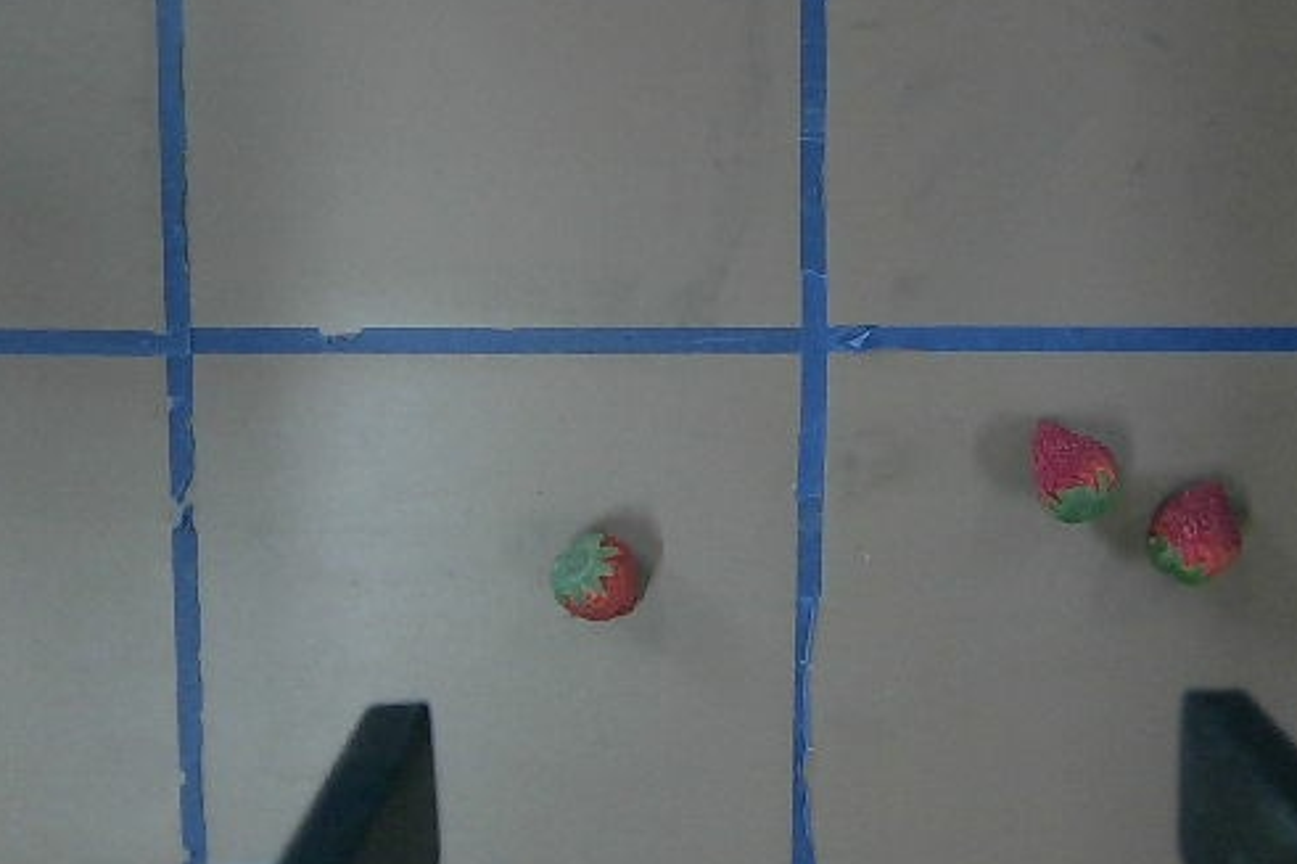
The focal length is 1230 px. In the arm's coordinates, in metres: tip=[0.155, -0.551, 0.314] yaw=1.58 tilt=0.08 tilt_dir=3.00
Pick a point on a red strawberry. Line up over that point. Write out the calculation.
Red strawberry: at (1076, 466)
Where the gripper would land: (738, 415)
Gap right in the picture ≈ 0.122 m
Gap up in the picture ≈ -0.018 m
Picture right, in the arm's axes = (cos(yaw), sin(yaw)) = (cos(1.58), sin(1.58)) = (-0.009, 1.000)
Picture up, in the arm's axes = (-sin(yaw), cos(yaw)) = (-1.000, -0.009)
Move = gap right · picture right + gap up · picture up = 0.122 · (-0.009, 1.000) + (-0.018) · (-1.000, -0.009) = (0.017, 0.122) m
Target = tip + move = (0.155, -0.551) + (0.017, 0.122) = (0.172, -0.429) m
Length of the move = √(0.017² + 0.122²) = 0.123 m
Lined up already (within 0.02 m)? 0.123 ≥ 0.02, so no
